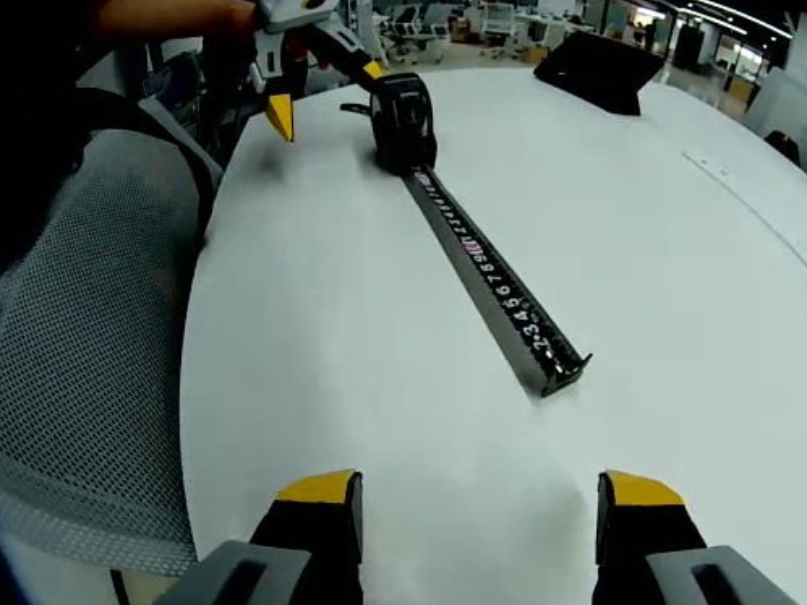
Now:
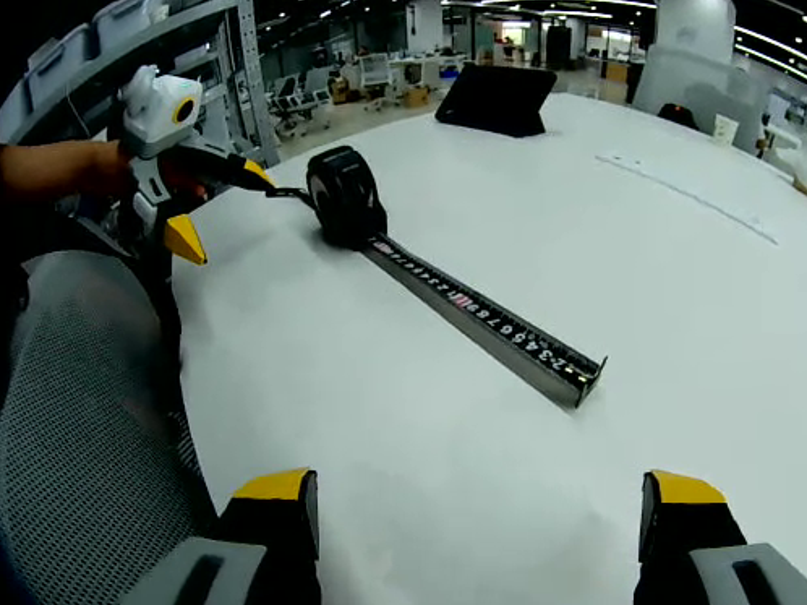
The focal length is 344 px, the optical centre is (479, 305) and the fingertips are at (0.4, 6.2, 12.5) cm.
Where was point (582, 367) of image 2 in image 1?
[563, 356]
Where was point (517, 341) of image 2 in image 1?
[508, 306]
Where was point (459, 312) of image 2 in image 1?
[467, 259]
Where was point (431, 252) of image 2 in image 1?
[469, 195]
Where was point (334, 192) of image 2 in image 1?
[389, 114]
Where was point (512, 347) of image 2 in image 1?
[502, 312]
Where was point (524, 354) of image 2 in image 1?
[508, 322]
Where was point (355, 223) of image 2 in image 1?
[403, 148]
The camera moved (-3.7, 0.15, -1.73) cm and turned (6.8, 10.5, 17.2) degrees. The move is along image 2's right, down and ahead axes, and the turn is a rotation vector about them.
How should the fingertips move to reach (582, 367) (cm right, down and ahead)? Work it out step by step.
Same point in image 1: (563, 356)
Lens distortion: small
Without the rotation = (563, 356) rotated by (-6.8, -10.5, -17.2) degrees = (517, 378)
Shift in x = 517 - 582 = -65 px
Pixels from centre = 517 - 479 = 38 px
Depth = (focal length * move right - pixels from centre * move ahead) / shift = (344 * (-3.7) - 38 * (-1.73)) / (-65) = (-1272.8 - (-65.74)) / (-65) = -1207.06 / (-65) = 18.6 cm
Right of the camera ~ 5.8 cm
Down from the camera ~ 3.5 cm
From the fingertips = (right, down, depth) - fingertips = (5.8, 3.5, 18.6) - (0.4, 6.2, 12.5) = (5.4, -2.7, 6.1) cm
Between the fingers? no
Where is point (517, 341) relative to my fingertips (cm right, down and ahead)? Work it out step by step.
Same point in image 1: (508, 306)
Lens distortion: small
Without the rotation = (508, 306) rotated by (-6.8, -10.5, -17.2) degrees = (451, 347)
Shift in x = 451 - 517 = -66 px
Pixels from centre = 451 - 479 = -28 px
Depth = (focal length * move right - pixels from centre * move ahead) / shift = (344 * (-3.7) - (-28) * (-1.73)) / (-66) = (-1272.8 - 48.44) / (-66) = -1321.24 / (-66) = 20.0 cm
Right of the camera = (x - centre x) * depth / focal length = (517 - 479) * 20.0 / 344 = 2.2 cm
Down from the camera = (y - centre y) * depth / focal length = (341 - 305) * 20.0 / 344 = 2.1 cm
From the fingertips = (right, down, depth) - fingertips = (2.2, 2.1, 20.0) - (0.4, 6.2, 12.5) = (1.8, -4.1, 7.5) cm
Between the fingers? no
